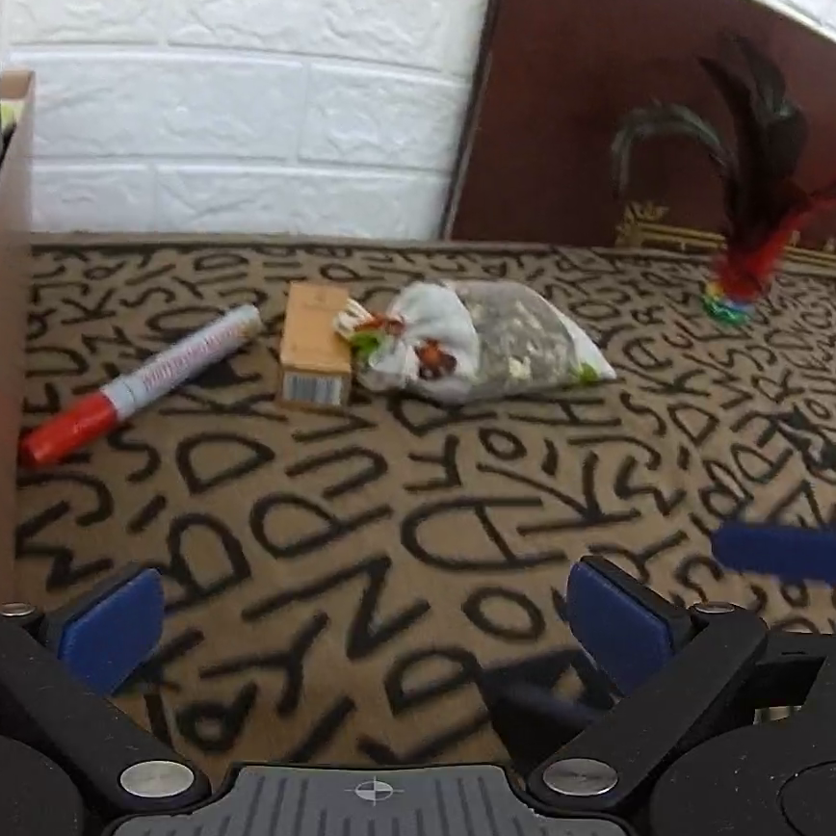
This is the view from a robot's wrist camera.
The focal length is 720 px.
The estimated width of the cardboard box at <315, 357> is 3.0 cm.
